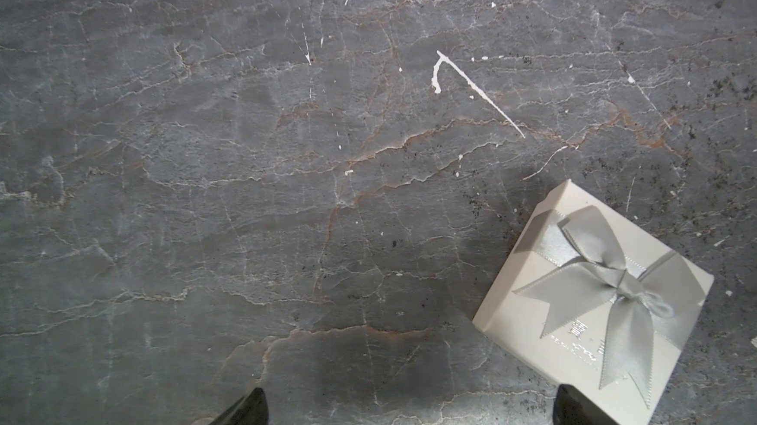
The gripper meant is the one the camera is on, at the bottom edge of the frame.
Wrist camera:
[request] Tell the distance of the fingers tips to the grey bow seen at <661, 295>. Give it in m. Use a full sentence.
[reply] The distance separating the grey bow seen at <661, 295> from the fingertips is 0.110m.
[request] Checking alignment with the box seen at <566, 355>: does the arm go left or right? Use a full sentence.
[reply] To line up with the box seen at <566, 355>, the gripper must shift right.
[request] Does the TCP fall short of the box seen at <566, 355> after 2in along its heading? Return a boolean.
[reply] False
